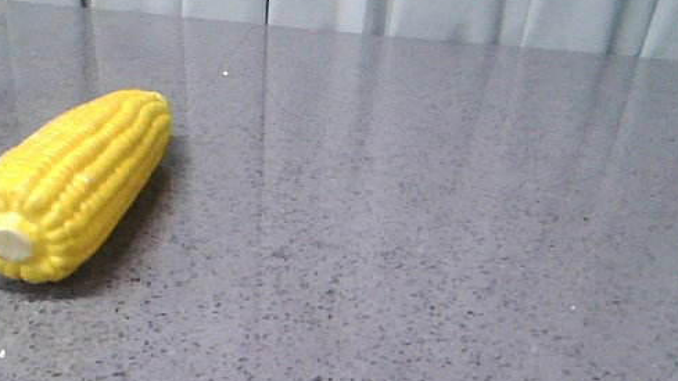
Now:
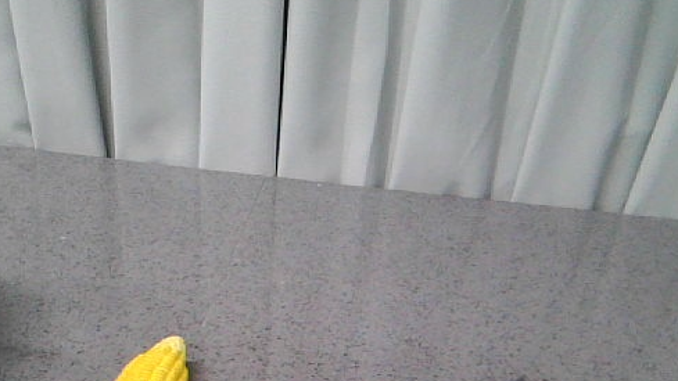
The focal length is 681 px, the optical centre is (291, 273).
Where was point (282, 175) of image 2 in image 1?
[272, 23]
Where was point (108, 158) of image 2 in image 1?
[84, 7]
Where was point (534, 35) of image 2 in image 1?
out of view
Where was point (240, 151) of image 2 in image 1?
out of view
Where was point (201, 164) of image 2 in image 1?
[185, 13]
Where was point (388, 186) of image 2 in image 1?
[388, 33]
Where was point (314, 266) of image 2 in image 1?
[310, 81]
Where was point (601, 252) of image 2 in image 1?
[620, 81]
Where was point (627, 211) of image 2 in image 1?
[644, 54]
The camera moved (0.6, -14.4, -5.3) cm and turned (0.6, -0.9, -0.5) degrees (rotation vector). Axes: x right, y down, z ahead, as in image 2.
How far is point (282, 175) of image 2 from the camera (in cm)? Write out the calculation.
Match in image 1: (272, 23)
Lens distortion: small
Corrected for the turn = (272, 23) rotated by (-0.6, 0.9, 0.5) degrees = (285, 31)
Parallax in y = 31 - 175 = -144 px
Pixels from centre = 31 - 273 = -242 px
Depth = (focal length × move down - pixels from centre × move ahead) / parallax = (681 × (-14.4) - (-242) × (-5.3)) / (-144) = (-9806.4 - 1282.6) / (-144) = -11089 / (-144) = 77.0 cm
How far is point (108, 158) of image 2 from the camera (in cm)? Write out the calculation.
Match in image 1: (84, 7)
Lens distortion: small
Corrected for the turn = (84, 7) rotated by (-0.6, 0.9, 0.5) degrees = (99, 15)
Parallax in y = 15 - 158 = -143 px
Pixels from centre = 15 - 273 = -258 px
Depth = (focal length × move down - pixels from centre × move ahead) / parallax = (681 × (-14.4) - (-258) × (-5.3)) / (-143) = (-9806.4 - 1367.4) / (-143) = -11173.8 / (-143) = 78.1 cm
